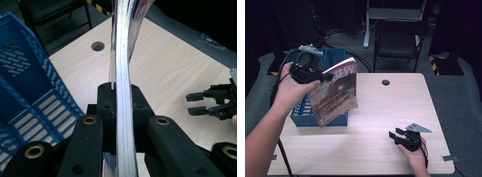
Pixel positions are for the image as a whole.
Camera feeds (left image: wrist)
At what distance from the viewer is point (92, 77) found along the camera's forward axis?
530mm

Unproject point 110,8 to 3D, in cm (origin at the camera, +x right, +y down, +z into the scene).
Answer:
(-8.3, -84.0, 167.4)

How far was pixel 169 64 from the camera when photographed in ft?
1.87

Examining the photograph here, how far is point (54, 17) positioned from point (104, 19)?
2.172 feet

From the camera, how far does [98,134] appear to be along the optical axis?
0.06 meters

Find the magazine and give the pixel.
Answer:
(123, 74)

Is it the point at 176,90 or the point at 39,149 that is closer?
the point at 39,149

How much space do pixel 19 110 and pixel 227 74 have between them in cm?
66.8

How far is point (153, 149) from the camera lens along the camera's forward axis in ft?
0.25

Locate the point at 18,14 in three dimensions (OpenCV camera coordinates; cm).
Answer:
(-108.9, -80.2, 164.1)

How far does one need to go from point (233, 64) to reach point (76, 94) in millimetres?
1176

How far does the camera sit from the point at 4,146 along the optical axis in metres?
0.30

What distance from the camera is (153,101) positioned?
0.50m

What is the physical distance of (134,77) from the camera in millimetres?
536

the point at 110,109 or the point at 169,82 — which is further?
the point at 169,82

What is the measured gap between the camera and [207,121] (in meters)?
0.48

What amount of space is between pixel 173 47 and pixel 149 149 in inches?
23.25
